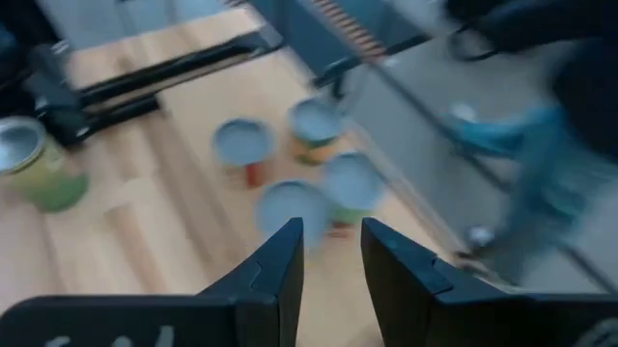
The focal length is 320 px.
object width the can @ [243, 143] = 0.060 m
